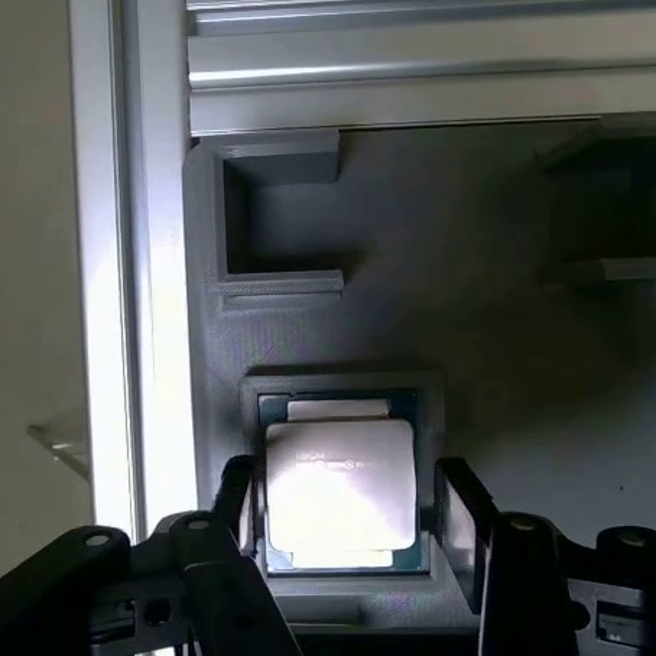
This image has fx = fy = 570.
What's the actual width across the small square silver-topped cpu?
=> 4.1 centimetres
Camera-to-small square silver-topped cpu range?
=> 15.8 centimetres
